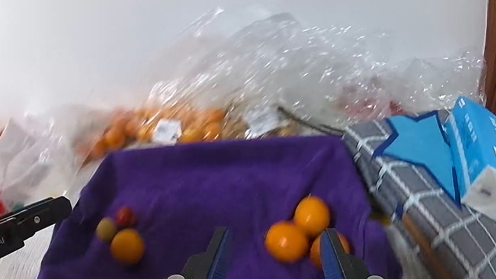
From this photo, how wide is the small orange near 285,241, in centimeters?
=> 3.7 cm.
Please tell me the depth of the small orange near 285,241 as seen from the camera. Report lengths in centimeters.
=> 19.5 cm.
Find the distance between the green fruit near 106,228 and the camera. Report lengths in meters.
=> 0.223 m.
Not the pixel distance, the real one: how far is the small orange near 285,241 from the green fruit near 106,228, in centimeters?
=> 19.6 cm.
